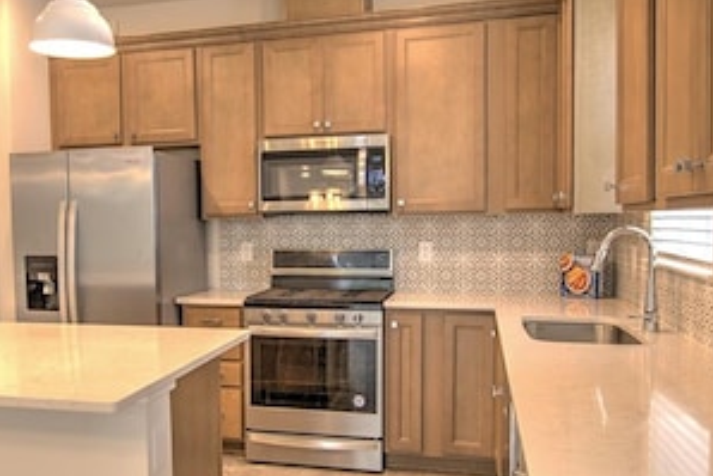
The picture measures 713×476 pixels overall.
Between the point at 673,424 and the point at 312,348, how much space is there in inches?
93.4

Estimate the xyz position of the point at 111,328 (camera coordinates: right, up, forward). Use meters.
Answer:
(-0.98, -0.36, 2.72)

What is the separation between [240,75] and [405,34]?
37.4 inches

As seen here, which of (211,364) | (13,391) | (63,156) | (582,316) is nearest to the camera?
(13,391)

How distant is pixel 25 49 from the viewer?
410 centimetres

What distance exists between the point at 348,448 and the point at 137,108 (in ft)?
7.61

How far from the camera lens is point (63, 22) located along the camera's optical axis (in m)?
2.00

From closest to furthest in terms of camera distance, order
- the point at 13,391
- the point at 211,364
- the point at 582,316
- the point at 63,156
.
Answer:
1. the point at 13,391
2. the point at 211,364
3. the point at 582,316
4. the point at 63,156

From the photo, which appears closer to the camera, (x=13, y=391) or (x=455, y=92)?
(x=13, y=391)

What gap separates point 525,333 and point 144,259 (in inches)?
79.7

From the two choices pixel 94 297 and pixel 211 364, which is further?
pixel 94 297

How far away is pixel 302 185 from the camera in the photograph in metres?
4.02

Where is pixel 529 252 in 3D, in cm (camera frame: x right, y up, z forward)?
(94, -9, 414)

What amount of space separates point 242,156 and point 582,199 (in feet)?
6.03

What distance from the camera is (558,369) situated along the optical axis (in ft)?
6.90

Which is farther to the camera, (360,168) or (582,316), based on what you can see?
(360,168)

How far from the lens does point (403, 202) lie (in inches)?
156

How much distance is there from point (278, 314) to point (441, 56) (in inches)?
64.0

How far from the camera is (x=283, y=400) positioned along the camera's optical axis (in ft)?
12.5

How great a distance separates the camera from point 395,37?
394 centimetres

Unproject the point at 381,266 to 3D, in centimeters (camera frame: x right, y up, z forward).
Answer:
(13, -17, 426)

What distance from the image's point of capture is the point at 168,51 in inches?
163

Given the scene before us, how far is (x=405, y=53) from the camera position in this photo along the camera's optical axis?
3.94m
